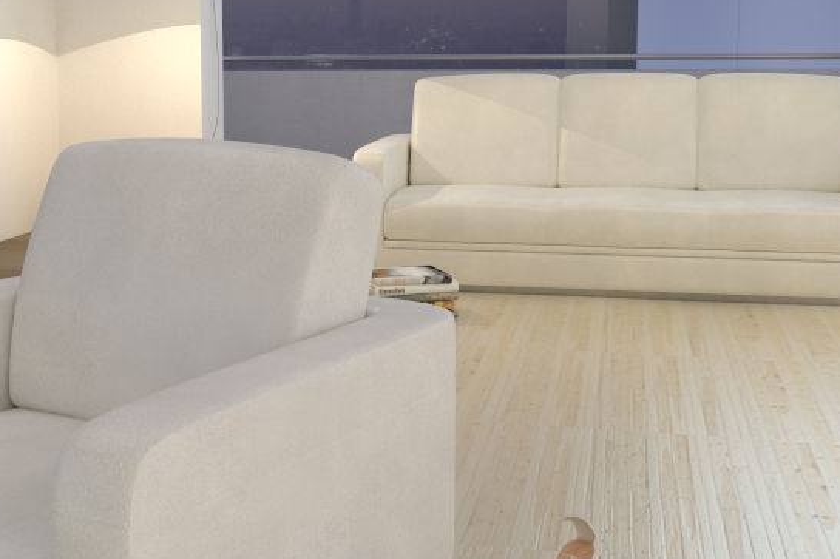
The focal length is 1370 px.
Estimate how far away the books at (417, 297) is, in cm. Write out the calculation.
Edge pixels: (385, 298), (457, 298)
Actual size: about 26.6 cm
Apparent size = 457 - 385 = 72 px
Depth = focal length * actual size / apparent size = 1370 * 26.6 / 72 = 506.1 cm
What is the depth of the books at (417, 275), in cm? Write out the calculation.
Edge pixels: (371, 279), (451, 275)
Actual size: about 29.6 cm
Apparent size = sqrt((451 - 371)^2 + (279 - 275)^2) = 80 px
Depth = focal length * actual size / apparent size = 1370 * 29.6 / 80 = 506.9 cm
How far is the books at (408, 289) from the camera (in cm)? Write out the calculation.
Edge pixels: (369, 292), (459, 287)
Actual size: about 33.3 cm
Apparent size = sqrt((459 - 369)^2 + (292 - 287)^2) = 90 px
Depth = focal length * actual size / apparent size = 1370 * 33.3 / 90 = 506.9 cm
